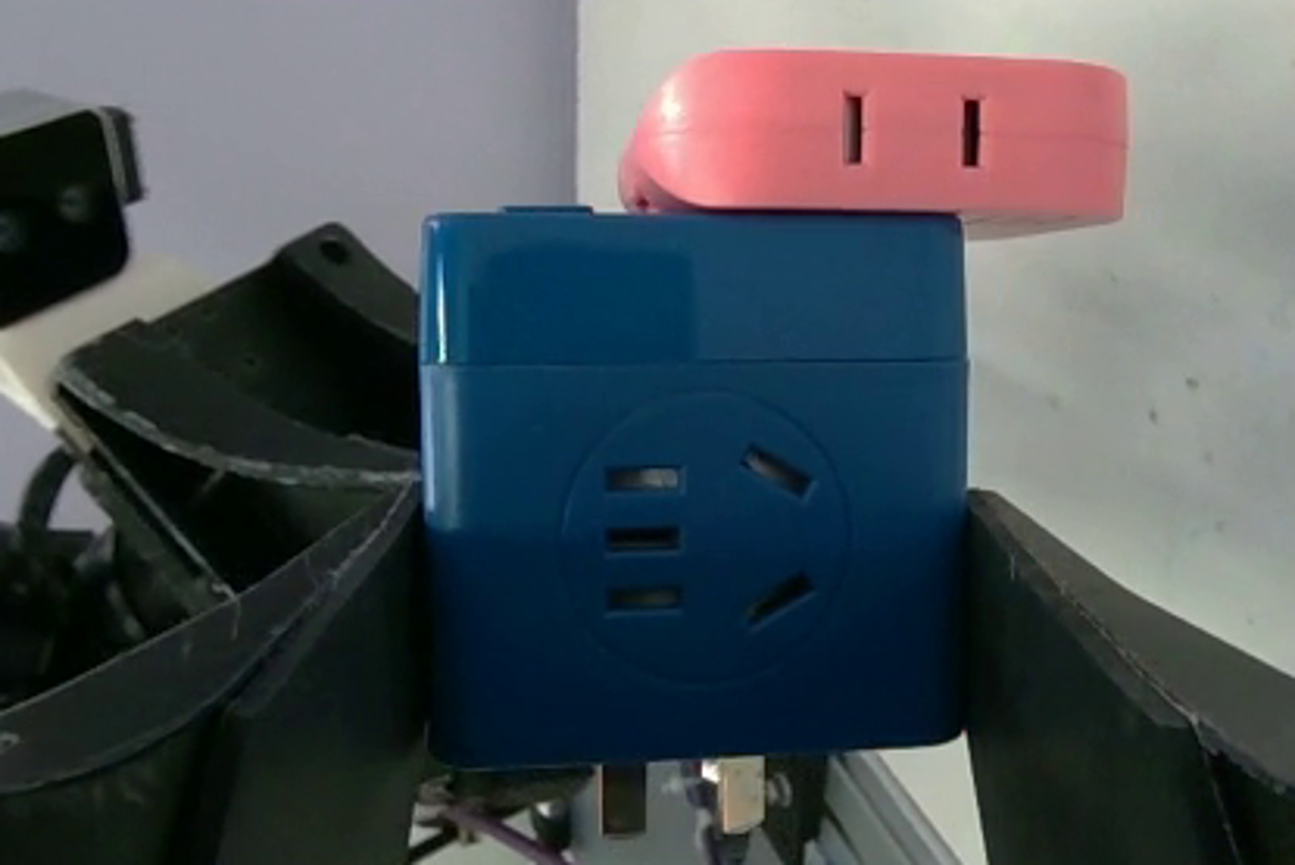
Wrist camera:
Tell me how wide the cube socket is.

About 6 centimetres

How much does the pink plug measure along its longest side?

About 5 centimetres

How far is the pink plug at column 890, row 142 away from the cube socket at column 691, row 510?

About 4 centimetres

